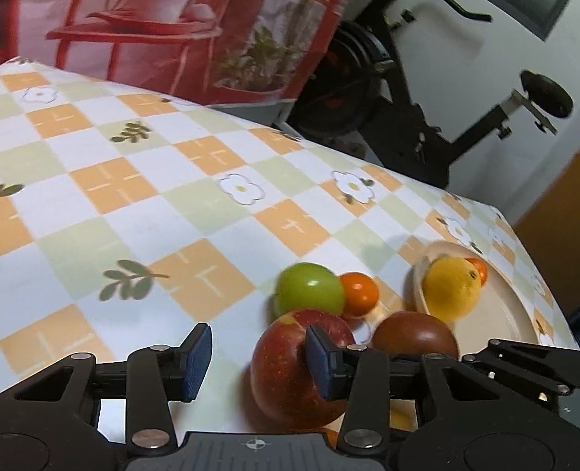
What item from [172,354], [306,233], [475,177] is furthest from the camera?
[475,177]

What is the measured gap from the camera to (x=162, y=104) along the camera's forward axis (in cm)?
37.6

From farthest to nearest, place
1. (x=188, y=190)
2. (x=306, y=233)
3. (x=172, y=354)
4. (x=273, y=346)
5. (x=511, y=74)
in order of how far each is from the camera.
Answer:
(x=511, y=74) > (x=306, y=233) > (x=188, y=190) > (x=273, y=346) > (x=172, y=354)

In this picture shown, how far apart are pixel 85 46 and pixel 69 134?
459 mm

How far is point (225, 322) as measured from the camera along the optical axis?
0.734 feet

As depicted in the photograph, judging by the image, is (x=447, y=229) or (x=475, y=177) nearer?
(x=447, y=229)

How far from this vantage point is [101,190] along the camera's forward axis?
0.249 metres

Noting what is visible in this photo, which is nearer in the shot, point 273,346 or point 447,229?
point 273,346

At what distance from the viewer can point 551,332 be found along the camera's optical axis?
0.421 meters

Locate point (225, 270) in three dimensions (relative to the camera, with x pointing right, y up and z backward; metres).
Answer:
(-0.046, -0.025, -0.253)

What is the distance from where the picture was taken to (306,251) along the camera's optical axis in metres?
0.305

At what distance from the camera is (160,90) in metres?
0.813

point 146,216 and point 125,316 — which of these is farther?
point 146,216

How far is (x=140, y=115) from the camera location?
1.126ft

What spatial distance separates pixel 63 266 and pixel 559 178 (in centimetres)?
101.7

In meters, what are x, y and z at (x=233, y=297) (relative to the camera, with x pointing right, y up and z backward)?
(-0.038, -0.042, -0.240)

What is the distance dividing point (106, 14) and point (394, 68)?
983mm

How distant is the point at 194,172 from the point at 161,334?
0.539 ft

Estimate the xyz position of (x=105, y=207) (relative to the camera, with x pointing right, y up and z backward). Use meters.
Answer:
(-0.135, 0.022, -0.242)

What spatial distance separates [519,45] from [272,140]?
130.5cm

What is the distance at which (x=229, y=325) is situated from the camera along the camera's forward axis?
8.79 inches

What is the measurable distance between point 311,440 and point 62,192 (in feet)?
0.834

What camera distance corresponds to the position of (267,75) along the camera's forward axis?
1093mm
